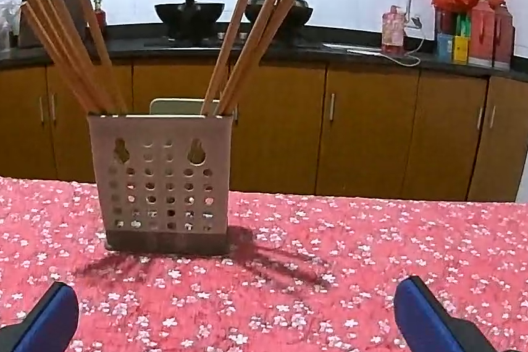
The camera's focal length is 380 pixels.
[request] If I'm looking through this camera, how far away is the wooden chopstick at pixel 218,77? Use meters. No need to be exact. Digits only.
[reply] 0.30
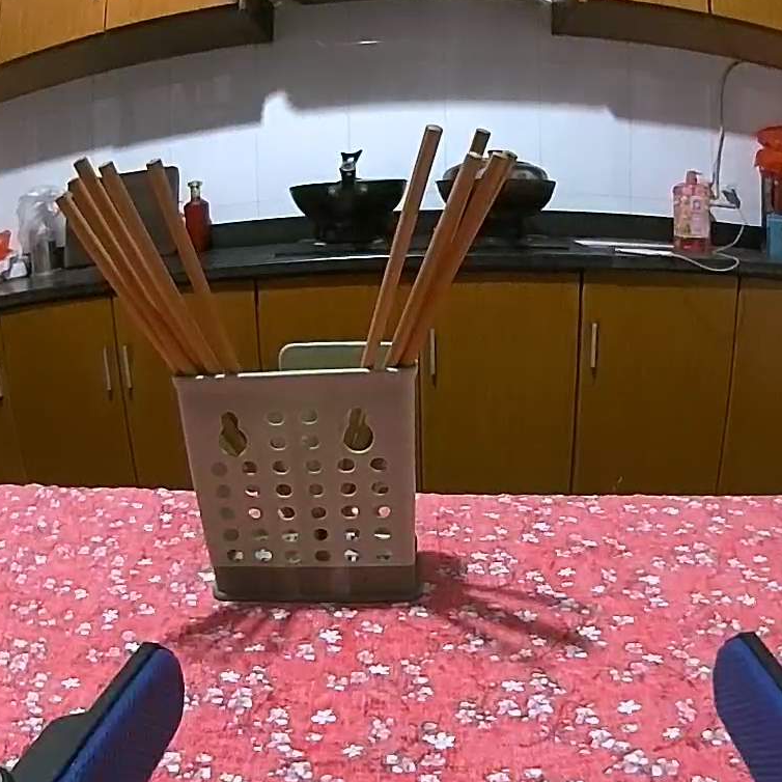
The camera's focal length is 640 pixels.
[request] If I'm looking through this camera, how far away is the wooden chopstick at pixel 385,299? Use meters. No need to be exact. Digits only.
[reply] 0.30
